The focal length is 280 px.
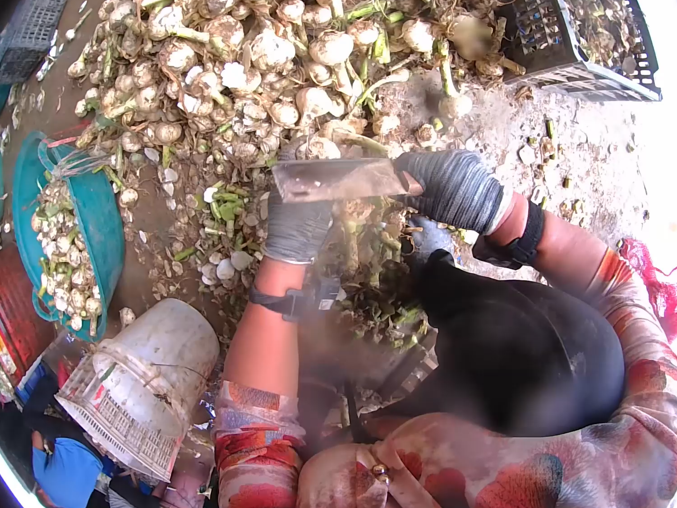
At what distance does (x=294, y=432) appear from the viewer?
0.265 metres

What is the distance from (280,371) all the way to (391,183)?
0.767 ft

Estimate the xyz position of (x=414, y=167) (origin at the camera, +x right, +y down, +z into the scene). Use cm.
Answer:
(7.8, -9.1, 27.4)

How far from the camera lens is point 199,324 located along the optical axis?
581 mm

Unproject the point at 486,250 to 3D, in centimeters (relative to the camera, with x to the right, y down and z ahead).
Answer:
(18.0, -0.5, 30.6)

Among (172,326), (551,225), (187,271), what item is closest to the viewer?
(551,225)

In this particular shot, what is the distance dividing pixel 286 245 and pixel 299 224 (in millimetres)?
25

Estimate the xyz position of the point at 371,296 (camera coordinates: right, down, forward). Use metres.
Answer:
(0.064, 0.083, 0.537)

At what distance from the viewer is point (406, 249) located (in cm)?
48.2

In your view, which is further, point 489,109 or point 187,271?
point 187,271

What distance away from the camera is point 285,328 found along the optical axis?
0.288 meters

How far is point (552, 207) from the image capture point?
1.555 feet

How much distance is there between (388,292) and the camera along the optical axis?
1.773 ft

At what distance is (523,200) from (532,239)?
0.045 meters

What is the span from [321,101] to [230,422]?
44.4 centimetres

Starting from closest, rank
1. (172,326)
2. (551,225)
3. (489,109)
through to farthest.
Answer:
(551,225) → (489,109) → (172,326)

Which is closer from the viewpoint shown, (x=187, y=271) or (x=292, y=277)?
(x=292, y=277)

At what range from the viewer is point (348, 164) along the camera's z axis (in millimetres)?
278

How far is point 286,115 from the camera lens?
0.393 metres

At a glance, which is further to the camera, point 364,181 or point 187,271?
point 187,271

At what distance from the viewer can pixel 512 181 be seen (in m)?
0.458

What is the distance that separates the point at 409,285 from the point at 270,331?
32.2 centimetres

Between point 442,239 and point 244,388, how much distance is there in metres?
0.401
